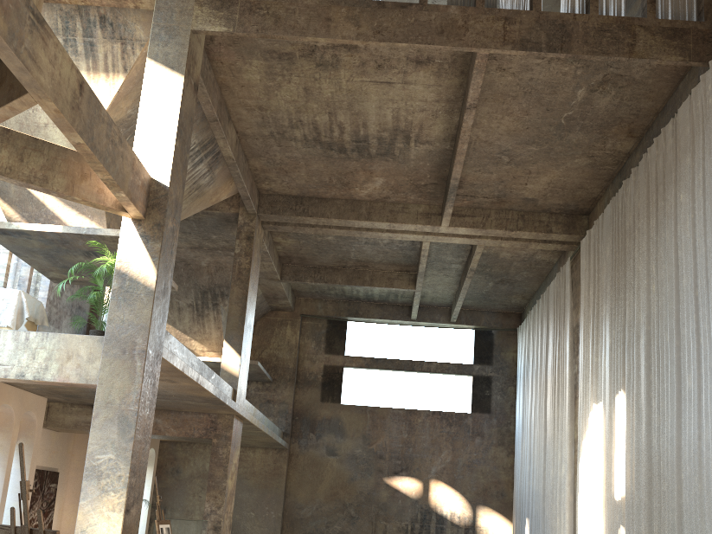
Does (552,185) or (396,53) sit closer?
(396,53)

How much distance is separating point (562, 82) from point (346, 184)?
6.23 m

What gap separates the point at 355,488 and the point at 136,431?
1693 cm

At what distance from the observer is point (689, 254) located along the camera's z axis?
11.5m

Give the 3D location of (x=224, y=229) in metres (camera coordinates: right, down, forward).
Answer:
(-3.43, -0.95, 20.27)

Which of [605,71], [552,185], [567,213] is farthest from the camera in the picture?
[567,213]

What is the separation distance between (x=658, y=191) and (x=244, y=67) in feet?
24.8

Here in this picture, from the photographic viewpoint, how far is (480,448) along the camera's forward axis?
2623 cm

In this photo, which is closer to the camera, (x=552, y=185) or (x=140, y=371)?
(x=140, y=371)

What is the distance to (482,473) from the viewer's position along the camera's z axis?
25945 mm

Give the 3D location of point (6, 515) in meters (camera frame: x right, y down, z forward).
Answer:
(-7.46, 5.30, 16.04)

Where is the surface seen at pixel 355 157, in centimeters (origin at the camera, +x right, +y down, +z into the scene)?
(-1, -235, 1693)

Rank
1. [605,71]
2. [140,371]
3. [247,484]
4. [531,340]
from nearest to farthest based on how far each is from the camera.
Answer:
[140,371] < [605,71] < [531,340] < [247,484]

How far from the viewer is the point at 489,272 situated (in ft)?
76.8

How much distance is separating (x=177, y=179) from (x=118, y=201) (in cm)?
108

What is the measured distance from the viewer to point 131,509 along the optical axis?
10121mm

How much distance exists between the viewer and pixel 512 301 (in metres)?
26.2

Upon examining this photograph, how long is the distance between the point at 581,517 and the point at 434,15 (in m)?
10.7

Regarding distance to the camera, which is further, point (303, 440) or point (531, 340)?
point (303, 440)

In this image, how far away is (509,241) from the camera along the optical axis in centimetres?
1938

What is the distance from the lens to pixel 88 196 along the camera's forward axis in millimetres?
10679

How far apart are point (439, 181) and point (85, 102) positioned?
1002 centimetres

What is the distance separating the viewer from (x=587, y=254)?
17.6m
